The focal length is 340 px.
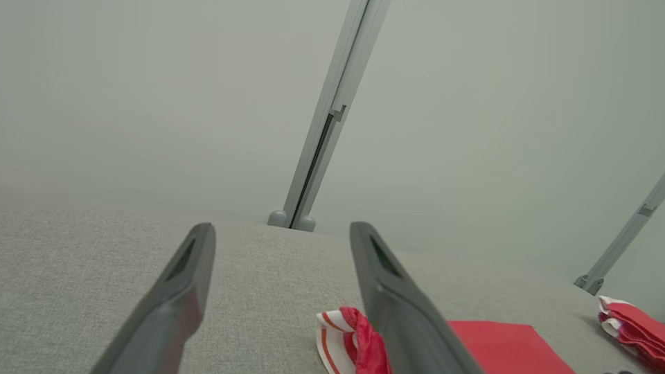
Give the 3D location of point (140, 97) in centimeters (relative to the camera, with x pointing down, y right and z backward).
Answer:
(-16.5, -34.9, -59.0)

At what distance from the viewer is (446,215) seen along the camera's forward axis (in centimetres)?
89.6

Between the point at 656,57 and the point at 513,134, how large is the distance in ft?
1.267

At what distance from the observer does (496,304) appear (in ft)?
1.424

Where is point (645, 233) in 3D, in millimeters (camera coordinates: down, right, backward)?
(136, 911, -1057)

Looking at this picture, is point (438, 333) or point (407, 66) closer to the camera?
point (438, 333)

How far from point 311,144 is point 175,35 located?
12.74 inches

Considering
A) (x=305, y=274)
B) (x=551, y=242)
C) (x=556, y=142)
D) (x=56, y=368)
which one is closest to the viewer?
(x=56, y=368)

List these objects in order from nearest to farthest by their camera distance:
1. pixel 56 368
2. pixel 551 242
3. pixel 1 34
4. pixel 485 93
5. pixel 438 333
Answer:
pixel 438 333 < pixel 56 368 < pixel 1 34 < pixel 485 93 < pixel 551 242

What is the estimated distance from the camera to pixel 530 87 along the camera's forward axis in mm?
811

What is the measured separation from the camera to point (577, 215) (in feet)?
3.330

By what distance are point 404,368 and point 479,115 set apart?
820 mm

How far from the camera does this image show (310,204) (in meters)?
0.781

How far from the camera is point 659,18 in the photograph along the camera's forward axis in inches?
32.51

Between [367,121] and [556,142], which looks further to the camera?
[556,142]

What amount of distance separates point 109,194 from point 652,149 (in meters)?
1.359

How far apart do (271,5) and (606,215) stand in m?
1.075

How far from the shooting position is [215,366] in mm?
205

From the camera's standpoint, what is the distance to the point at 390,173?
805mm

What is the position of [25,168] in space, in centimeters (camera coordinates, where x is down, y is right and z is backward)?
(-3.8, -58.3, -57.3)

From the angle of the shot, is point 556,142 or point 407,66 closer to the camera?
point 407,66

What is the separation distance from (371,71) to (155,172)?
47.7 centimetres

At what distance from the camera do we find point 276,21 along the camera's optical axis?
2.008 ft
